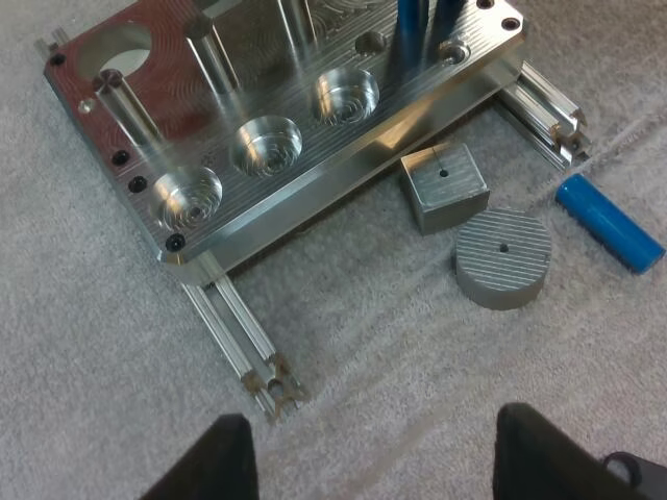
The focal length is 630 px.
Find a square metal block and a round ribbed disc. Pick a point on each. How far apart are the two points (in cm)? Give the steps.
Square metal block: at (445, 186), depth ≈ 35.5 cm
Round ribbed disc: at (503, 245), depth ≈ 33.7 cm
Gap across the image ≈ 4.3 cm
Depth gap = 35.5 - 33.7 = 1.8 cm
Straight-line distance = √(gap across the image² + depth gap²) = √(4.3² + 1.8²) = 4.7 cm
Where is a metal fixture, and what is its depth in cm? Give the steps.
Location: (540, 111)
Edge pixels: (507, 85), (585, 152)
Size in the image = √((585 - 507)² + (152 - 85)²) = 103 px
Physical size ≈ 6.1 cm
Depth = focal length · physical size / size in the image = 630 · 6.1 / 103 = 37.3 cm
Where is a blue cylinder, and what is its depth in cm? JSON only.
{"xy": [619, 233], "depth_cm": 34.4}
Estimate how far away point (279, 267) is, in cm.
38.0
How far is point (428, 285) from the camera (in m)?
0.362
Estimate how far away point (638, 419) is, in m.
0.317
